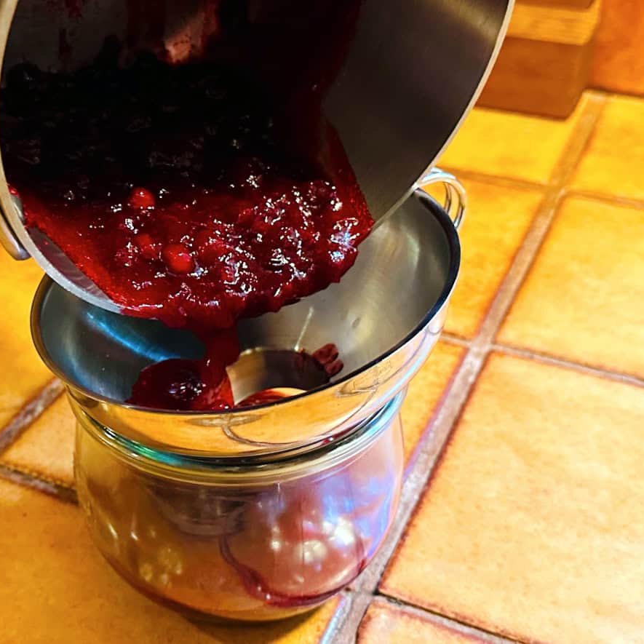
How long is the glass jar @ 240,516 please?
[a] 0.171 metres [b] 0.304 metres [c] 0.097 metres
c
At what distance from the camera does the glass jar @ 240,516 appear?
[a] 0.425 metres [b] 0.889 metres
a
